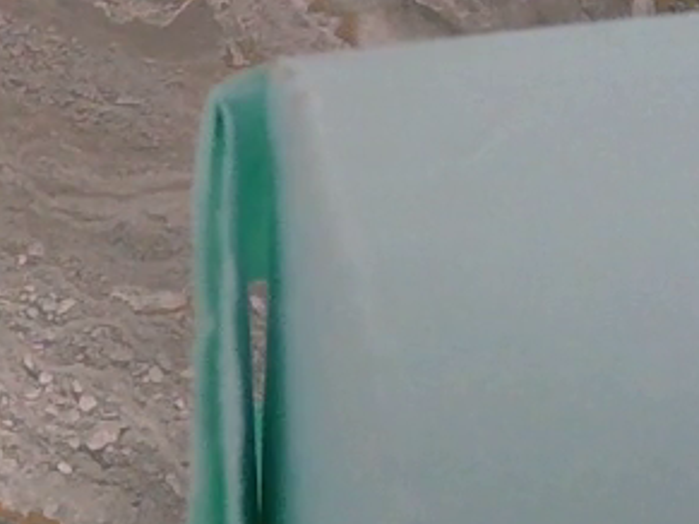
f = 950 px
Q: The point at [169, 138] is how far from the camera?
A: 0.192m
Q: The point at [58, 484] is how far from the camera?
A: 0.182m
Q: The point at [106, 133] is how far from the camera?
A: 0.189m
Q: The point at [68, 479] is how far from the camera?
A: 0.183m
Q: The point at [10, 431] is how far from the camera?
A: 0.180m
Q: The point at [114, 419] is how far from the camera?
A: 0.186m
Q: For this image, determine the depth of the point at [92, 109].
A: 0.188m
